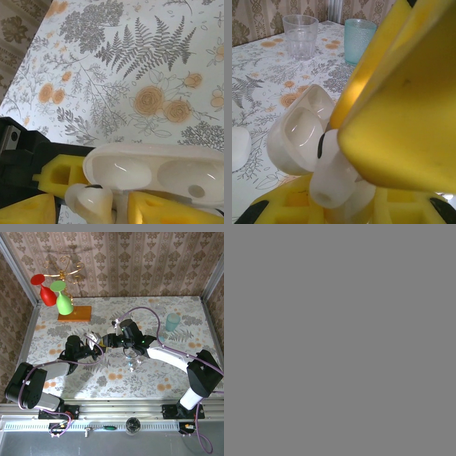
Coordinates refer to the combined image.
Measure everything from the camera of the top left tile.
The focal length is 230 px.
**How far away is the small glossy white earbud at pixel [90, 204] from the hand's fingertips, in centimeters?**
0.4

